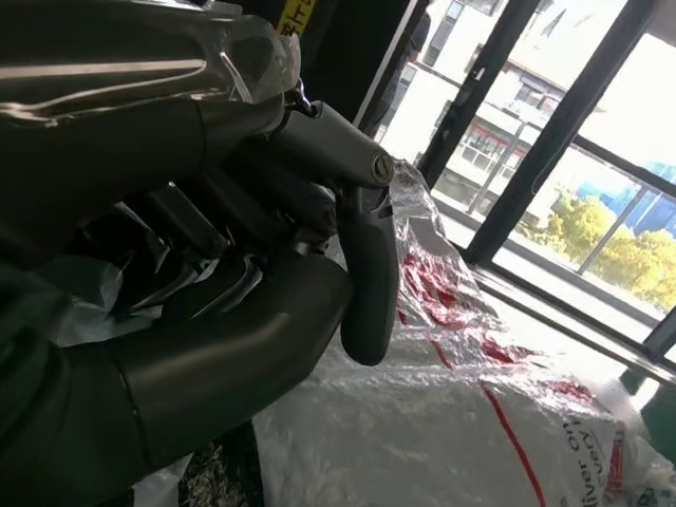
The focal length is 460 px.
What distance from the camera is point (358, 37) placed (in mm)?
364

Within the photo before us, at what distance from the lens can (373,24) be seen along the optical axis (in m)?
0.36

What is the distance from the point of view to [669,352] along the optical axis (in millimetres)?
2609

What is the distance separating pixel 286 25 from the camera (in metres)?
0.37

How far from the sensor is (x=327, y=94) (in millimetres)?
383

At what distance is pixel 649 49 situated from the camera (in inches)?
91.83

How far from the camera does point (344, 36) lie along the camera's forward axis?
1.202 ft
